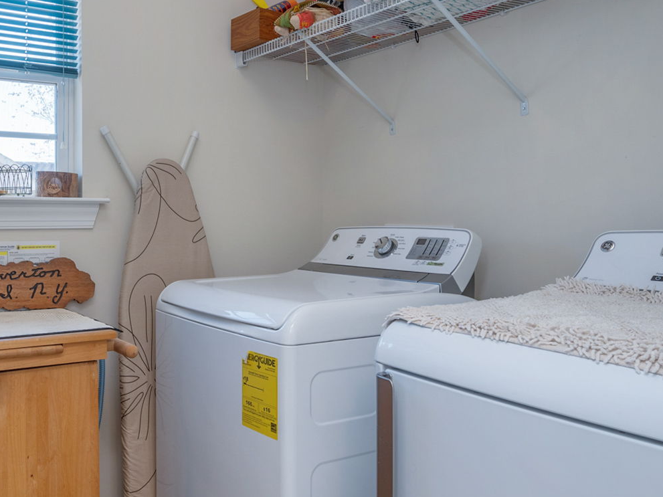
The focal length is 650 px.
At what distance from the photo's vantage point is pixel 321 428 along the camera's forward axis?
151 cm

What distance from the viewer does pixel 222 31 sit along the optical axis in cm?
240

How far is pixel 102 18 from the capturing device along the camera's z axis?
2083 millimetres

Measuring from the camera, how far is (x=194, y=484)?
182cm

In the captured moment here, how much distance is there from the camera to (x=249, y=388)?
1.56 meters

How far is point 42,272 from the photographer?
194 cm

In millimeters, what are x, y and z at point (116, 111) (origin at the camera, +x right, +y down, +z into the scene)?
(-736, -471, 2126)

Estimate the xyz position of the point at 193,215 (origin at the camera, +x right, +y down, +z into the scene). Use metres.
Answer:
(-0.50, -0.12, 2.28)

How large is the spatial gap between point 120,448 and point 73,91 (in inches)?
48.5

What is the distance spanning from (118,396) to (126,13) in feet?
4.34

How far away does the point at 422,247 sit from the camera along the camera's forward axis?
204cm

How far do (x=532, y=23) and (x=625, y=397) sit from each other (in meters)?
1.33

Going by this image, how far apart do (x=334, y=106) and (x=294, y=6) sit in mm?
532

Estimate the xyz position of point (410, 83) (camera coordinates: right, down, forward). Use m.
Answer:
(0.26, -0.58, 2.34)

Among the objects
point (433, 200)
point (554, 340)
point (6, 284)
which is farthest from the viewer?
point (433, 200)

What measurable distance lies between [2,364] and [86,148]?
850 mm

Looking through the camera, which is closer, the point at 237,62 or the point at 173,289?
the point at 173,289

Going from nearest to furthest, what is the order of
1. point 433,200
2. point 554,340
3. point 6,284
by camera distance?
1. point 554,340
2. point 6,284
3. point 433,200

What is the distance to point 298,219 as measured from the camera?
2686 millimetres

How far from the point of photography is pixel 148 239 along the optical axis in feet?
7.10

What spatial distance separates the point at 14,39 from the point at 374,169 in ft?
4.43

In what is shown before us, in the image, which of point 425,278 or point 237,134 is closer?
point 425,278

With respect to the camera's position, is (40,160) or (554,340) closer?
(554,340)
